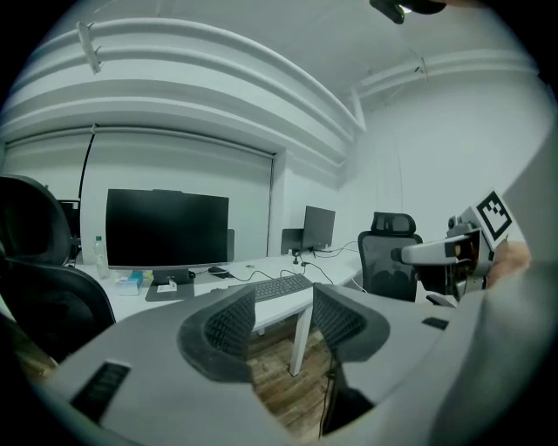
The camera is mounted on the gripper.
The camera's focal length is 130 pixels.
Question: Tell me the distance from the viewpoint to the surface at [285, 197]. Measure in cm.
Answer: 119.9

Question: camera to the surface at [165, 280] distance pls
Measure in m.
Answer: 0.461

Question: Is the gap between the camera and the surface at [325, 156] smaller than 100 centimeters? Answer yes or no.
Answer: no

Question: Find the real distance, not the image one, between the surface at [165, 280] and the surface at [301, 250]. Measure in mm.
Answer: 1076

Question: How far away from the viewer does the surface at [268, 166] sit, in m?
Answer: 1.315

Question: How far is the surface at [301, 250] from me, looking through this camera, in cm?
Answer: 125.1

